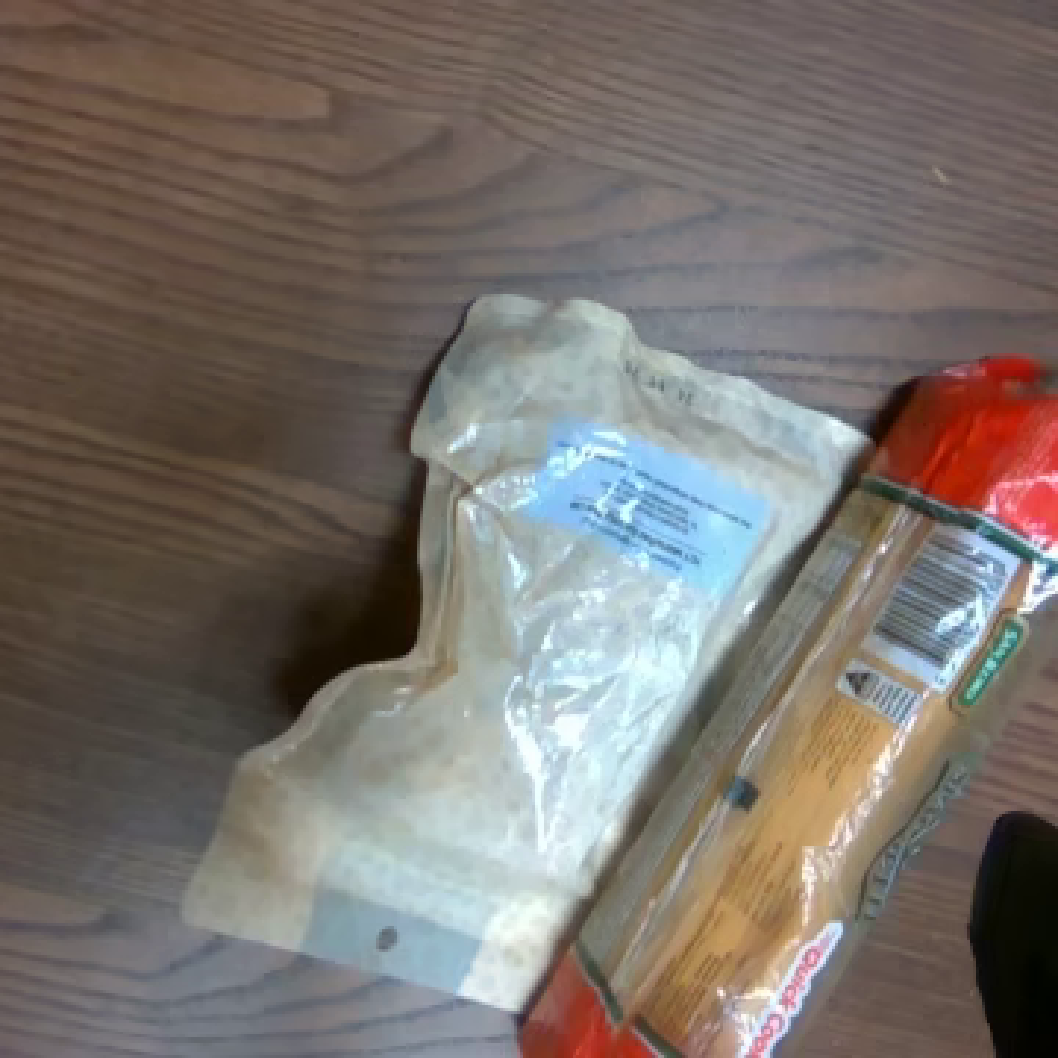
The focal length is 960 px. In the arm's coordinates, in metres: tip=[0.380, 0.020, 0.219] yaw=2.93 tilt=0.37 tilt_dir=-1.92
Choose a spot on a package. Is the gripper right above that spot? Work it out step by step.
Package: at (985, 518)
Where the gripper would land: (419, 578)
Gap right in the picture ≈ 0.161 m
Gap up in the picture ≈ 0.022 m
Picture right, in the arm's axes = (cos(yaw), sin(yaw)) = (cos(2.93), sin(2.93)) = (-0.978, 0.210)
Picture up, in the arm's axes = (-sin(yaw), cos(yaw)) = (-0.210, -0.978)
Move = gap right · picture right + gap up · picture up = 0.161 · (-0.978, 0.210) + 0.022 · (-0.210, -0.978) = (-0.162, 0.012) m
New position = tip + move = (0.380, 0.020) + (-0.162, 0.012) = (0.218, 0.032) m
Length of the move = √((-0.162)² + 0.012²) = 0.162 m
Lined up (within 0.02 m)? 0.162 ≥ 0.02, so no
